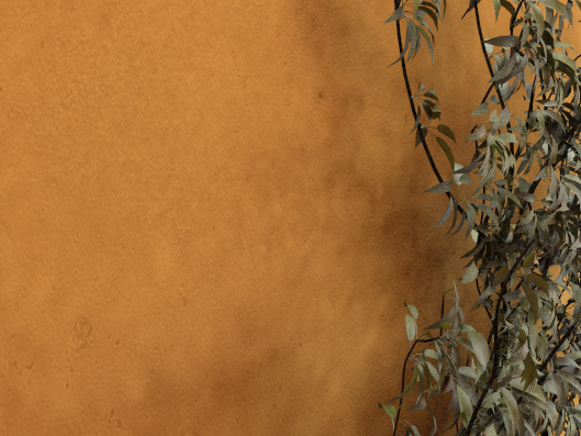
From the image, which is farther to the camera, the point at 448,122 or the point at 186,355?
the point at 448,122

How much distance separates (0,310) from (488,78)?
144cm

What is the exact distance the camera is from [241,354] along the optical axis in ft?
5.74

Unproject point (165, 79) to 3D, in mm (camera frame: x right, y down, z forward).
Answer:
(-195, -217, 1523)

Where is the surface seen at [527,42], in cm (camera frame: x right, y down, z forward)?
(46, -34, 185)

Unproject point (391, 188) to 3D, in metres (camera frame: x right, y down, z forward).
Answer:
(0.22, -0.06, 2.08)

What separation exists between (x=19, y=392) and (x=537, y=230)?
1191 mm

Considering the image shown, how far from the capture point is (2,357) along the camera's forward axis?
4.43 feet

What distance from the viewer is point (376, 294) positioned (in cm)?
208

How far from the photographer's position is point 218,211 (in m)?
1.66

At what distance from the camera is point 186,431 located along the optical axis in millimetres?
1659

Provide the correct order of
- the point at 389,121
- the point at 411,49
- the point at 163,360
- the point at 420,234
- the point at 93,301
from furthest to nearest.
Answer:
the point at 420,234, the point at 389,121, the point at 411,49, the point at 163,360, the point at 93,301

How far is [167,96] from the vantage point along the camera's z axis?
5.02 ft

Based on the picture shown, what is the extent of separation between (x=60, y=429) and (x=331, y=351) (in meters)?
0.67

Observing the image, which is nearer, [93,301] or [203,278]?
[93,301]

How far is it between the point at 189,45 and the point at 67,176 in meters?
0.31

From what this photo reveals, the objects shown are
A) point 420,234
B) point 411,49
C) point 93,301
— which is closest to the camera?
point 93,301

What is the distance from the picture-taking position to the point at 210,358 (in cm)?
168

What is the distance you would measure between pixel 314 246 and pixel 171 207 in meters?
0.40

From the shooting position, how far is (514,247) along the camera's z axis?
2.09 m

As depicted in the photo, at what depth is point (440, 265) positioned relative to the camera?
229 centimetres

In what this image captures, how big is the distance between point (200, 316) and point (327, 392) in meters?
0.44

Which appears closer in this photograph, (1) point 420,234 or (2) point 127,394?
(2) point 127,394
